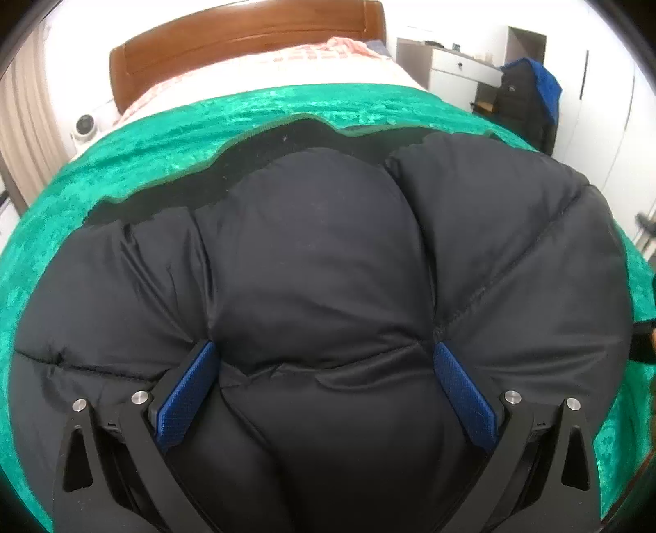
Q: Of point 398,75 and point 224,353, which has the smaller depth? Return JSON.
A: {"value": "point 224,353"}
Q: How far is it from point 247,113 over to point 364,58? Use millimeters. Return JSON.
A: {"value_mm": 1230}
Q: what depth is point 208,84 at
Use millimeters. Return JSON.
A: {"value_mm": 945}
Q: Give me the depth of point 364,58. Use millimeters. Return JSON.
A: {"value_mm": 1139}
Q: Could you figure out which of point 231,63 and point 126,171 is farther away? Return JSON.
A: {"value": "point 231,63"}
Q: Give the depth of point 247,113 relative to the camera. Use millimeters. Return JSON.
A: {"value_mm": 489}
